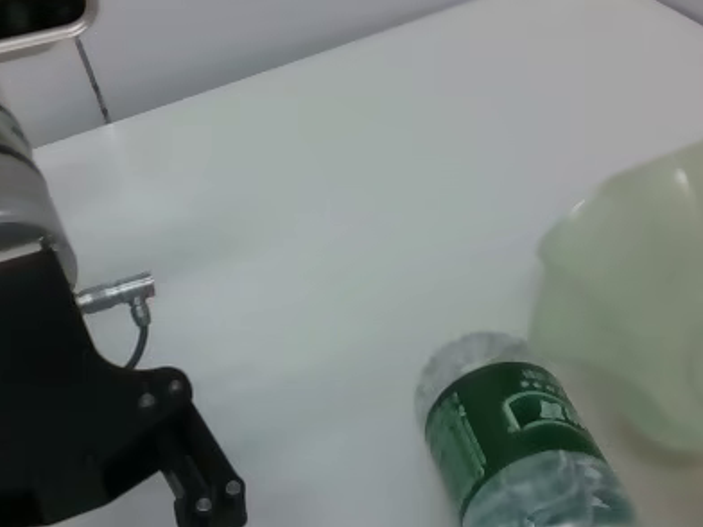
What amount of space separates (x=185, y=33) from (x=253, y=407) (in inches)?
16.41

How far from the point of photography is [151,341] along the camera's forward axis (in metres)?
0.592

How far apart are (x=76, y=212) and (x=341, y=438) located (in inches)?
12.59

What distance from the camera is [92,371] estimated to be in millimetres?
335

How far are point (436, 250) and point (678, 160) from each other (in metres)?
0.139

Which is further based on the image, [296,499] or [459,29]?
[459,29]

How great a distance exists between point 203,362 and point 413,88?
30.3 cm

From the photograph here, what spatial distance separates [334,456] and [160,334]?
15.3cm

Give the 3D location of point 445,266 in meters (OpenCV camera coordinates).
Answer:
(0.051, 0.002, 0.592)

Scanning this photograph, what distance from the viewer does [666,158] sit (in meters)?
0.530

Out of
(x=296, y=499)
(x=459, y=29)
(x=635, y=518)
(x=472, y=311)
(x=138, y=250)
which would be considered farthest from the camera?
(x=459, y=29)

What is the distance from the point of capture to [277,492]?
47.7 cm

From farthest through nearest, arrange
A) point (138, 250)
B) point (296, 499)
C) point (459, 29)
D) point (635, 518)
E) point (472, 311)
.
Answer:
point (459, 29), point (138, 250), point (472, 311), point (296, 499), point (635, 518)

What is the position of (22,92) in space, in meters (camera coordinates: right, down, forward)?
(-0.256, -0.133, 0.844)

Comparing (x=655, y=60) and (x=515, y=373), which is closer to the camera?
(x=515, y=373)

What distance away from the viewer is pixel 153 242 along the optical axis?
680 millimetres

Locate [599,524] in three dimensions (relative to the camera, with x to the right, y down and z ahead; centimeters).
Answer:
(8.1, 8.6, 35.8)

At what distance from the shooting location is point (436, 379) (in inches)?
17.24

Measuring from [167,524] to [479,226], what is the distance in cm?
24.9

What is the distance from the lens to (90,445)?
1.055 ft

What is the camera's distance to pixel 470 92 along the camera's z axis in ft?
2.477

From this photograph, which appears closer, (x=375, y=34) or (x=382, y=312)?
(x=382, y=312)

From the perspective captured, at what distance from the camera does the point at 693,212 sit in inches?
20.64
